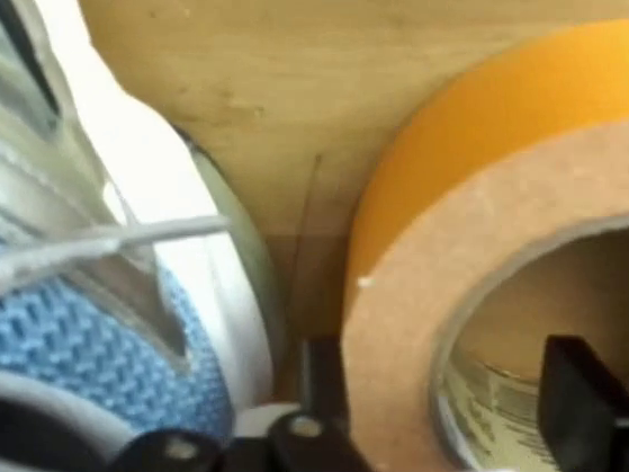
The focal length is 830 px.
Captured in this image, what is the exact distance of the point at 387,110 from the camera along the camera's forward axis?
0.188m

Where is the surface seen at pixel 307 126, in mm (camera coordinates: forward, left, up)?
(191, 2, 25)

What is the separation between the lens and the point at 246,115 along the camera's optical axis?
19.1 cm

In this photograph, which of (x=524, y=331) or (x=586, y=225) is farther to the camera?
(x=524, y=331)

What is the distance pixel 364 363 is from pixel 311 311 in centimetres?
5.3

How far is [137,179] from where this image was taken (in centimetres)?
15.9

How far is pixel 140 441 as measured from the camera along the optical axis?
0.386 ft

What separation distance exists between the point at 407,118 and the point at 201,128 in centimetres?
4.7

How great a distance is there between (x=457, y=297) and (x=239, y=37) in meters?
0.074

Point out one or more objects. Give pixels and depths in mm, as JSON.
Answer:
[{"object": "shoe", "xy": [72, 343], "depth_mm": 118}]

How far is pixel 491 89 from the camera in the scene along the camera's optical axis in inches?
6.59

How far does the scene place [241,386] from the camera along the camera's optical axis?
185 millimetres

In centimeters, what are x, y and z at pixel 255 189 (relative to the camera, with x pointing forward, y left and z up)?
(20.0, 1.4, 1.1)

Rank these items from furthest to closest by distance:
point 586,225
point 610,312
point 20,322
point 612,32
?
1. point 610,312
2. point 612,32
3. point 586,225
4. point 20,322

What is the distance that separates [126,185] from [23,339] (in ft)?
0.170

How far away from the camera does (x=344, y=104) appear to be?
7.39 inches

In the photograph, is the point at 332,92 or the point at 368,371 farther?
the point at 332,92

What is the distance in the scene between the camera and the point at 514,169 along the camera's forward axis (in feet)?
0.466
